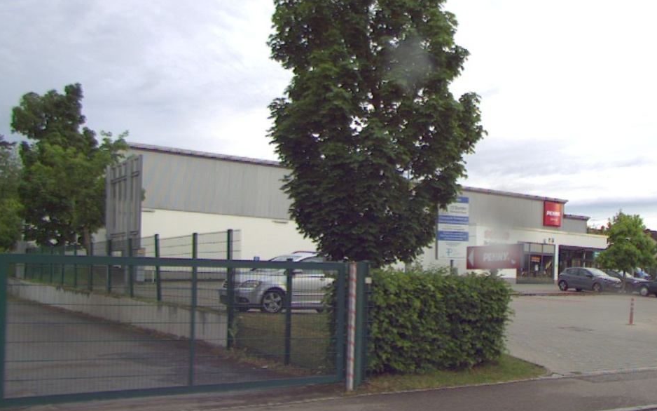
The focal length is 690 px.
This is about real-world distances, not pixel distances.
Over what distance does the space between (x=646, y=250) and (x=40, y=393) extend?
38359 millimetres

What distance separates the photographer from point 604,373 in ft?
34.9

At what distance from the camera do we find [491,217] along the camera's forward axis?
5819cm

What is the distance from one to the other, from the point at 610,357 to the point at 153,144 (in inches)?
1440

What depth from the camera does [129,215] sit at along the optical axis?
21821 mm

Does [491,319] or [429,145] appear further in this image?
[429,145]

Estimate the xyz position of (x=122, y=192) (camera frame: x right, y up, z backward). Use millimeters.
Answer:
(-6773, 377, -23121)

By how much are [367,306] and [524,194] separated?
52.8 metres

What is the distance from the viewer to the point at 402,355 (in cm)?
1070

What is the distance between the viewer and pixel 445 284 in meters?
11.0

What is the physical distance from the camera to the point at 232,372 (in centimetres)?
861

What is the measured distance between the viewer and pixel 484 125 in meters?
13.7

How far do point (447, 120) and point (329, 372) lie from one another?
5.25 meters

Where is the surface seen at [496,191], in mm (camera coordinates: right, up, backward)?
(14366, 1085, -58526)

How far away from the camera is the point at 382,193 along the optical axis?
40.7 ft

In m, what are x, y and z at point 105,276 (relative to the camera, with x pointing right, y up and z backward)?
(-7.48, -2.30, -23.31)

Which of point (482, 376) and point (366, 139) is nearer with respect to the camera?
point (482, 376)

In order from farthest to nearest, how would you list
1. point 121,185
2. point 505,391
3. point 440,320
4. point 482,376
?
1. point 121,185
2. point 440,320
3. point 482,376
4. point 505,391

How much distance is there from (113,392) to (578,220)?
60716 millimetres

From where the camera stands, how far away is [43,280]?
102ft

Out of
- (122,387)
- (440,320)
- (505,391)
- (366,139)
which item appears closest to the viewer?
(122,387)

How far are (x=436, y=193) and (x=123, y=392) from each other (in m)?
7.01
